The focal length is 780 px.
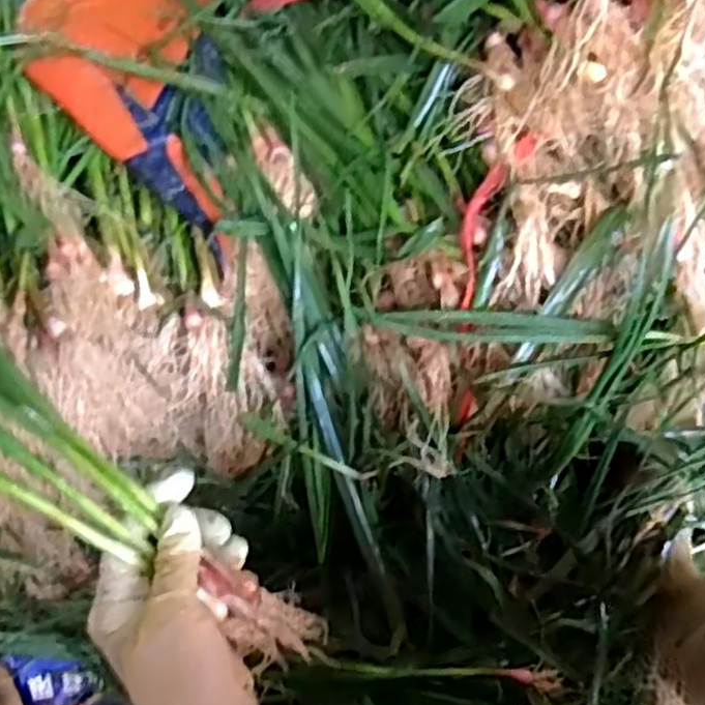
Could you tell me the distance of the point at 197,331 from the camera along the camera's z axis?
1.828 feet

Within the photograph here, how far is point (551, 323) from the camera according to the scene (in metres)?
0.55

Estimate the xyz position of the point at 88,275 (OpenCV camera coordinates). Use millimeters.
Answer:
(-177, -50, 538)

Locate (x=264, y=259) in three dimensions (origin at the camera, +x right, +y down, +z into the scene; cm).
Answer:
(-6.8, -7.0, 62.0)

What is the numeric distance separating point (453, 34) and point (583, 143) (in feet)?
0.41

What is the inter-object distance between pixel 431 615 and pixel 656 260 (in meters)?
0.32

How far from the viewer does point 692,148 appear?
0.53 m

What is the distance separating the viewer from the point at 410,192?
0.60m

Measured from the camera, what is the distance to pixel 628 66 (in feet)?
1.68

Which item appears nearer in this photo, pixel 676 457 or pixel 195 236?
pixel 195 236

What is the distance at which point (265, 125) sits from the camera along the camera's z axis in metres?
0.65

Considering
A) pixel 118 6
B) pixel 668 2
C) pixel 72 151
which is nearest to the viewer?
pixel 668 2

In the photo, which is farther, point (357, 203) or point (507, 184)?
point (357, 203)

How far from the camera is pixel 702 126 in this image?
530 millimetres

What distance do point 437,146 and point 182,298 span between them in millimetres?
216

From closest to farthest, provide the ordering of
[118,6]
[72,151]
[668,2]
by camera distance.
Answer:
[668,2] → [72,151] → [118,6]

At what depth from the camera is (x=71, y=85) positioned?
0.59 meters

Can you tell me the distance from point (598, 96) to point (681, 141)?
0.208 ft

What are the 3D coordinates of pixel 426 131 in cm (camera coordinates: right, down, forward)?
(5.5, -16.0, 59.3)

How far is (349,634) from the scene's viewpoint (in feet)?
2.05

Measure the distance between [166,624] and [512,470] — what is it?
368mm

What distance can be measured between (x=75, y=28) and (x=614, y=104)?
40.3cm

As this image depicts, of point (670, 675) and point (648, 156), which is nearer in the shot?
point (648, 156)
